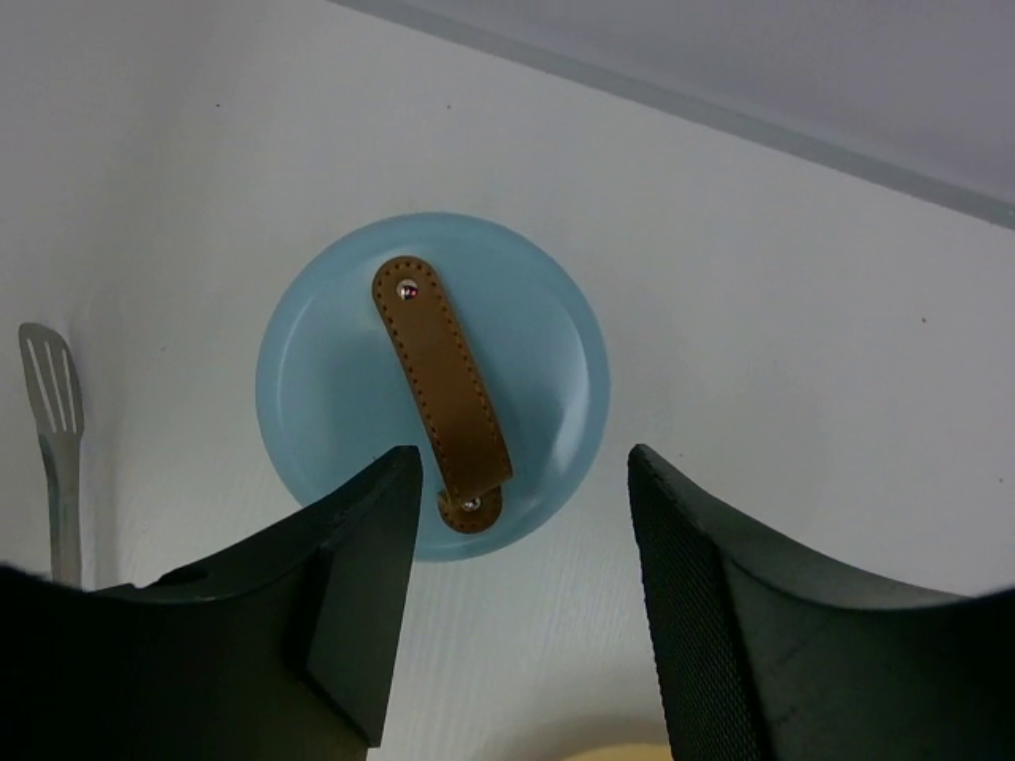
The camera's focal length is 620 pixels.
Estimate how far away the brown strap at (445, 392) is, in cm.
17.5
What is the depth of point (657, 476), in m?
0.122
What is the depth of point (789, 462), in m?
0.378
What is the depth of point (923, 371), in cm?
40.6
